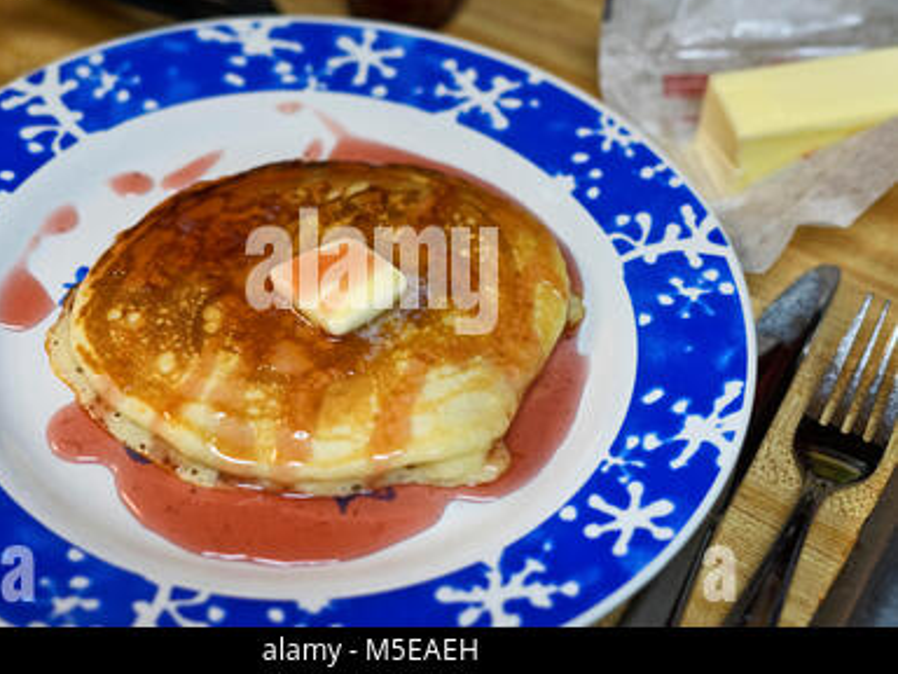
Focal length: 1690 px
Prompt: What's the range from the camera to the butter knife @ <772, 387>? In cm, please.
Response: Approximately 47.6 centimetres.

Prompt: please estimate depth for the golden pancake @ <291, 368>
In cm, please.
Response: About 45.6 centimetres from the camera.

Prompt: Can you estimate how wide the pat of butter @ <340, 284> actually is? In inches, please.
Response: About 1.0 inches.

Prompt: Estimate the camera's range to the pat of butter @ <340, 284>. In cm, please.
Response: The depth is 46.0 centimetres.

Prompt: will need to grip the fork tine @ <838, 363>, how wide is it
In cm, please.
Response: It's about 0.3 centimetres across.

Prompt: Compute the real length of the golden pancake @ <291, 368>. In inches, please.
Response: around 5.5 inches

